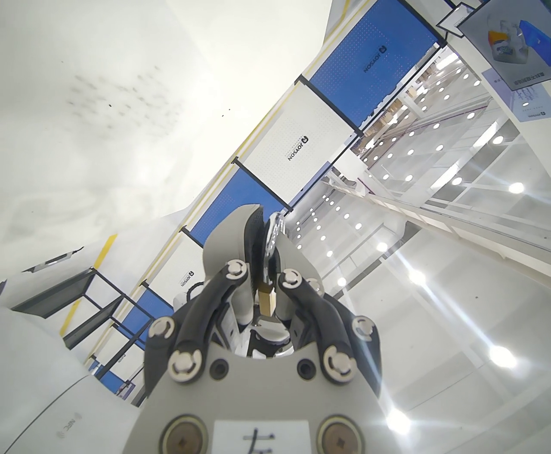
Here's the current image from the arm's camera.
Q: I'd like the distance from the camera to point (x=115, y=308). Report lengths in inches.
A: 78.7 in.
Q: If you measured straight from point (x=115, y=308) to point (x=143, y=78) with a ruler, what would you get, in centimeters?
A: 249.4 cm.
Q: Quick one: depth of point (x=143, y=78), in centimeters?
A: 18.5 cm.
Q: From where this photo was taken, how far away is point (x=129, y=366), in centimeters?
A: 520.2 cm.
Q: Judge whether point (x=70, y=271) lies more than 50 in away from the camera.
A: Yes.
